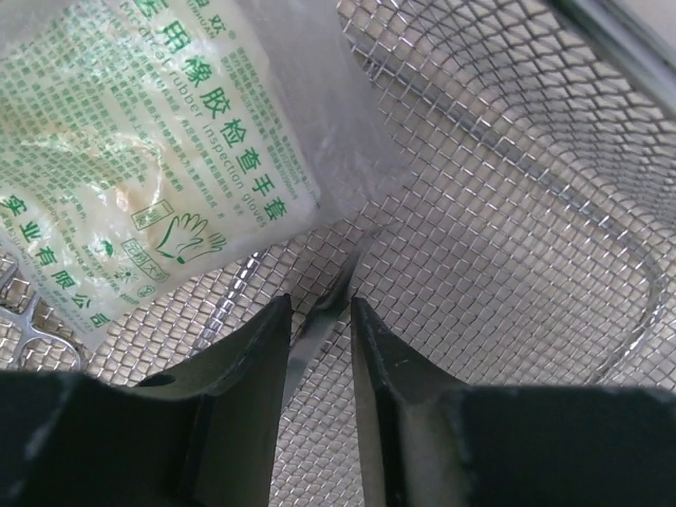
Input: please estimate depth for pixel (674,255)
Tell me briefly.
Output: Estimated at 6.0 in.
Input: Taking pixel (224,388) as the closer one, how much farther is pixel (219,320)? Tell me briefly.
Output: Approximately 3.4 in.
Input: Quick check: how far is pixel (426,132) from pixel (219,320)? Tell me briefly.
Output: Roughly 3.9 in in a straight line.
